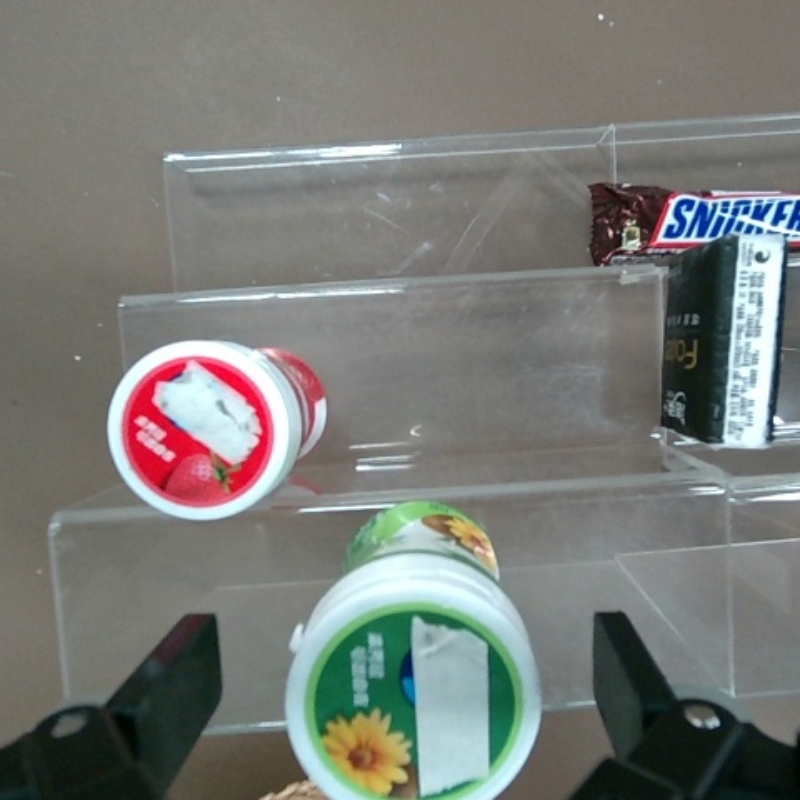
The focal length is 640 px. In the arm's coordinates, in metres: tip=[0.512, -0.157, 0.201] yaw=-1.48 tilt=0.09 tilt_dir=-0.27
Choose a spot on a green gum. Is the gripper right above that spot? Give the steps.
Green gum: at (412, 675)
Going straight down, the gripper lands at: (409, 621)
Error right in the image ~ 0.002 m
Error up in the image ~ -0.002 m
Image right, in the arm's axes = (cos(yaw), sin(yaw)) = (cos(-1.48), sin(-1.48)) = (0.091, -0.996)
Image up, in the arm's axes = (-sin(yaw), cos(yaw)) = (0.996, 0.091)
Move = error right * image right + error up * image up = 0.002 * (0.091, -0.996) + (-0.002) * (0.996, 0.091) = (-0.002, -0.002) m
Goal = tip + move = (0.512, -0.157) + (-0.002, -0.002) = (0.510, -0.159) m
Length of the move = sqrt((-0.002)**2 + (-0.002)**2) = 0.003 m
Lined up (within 0.02 m)? 0.003 < 0.02, so yes
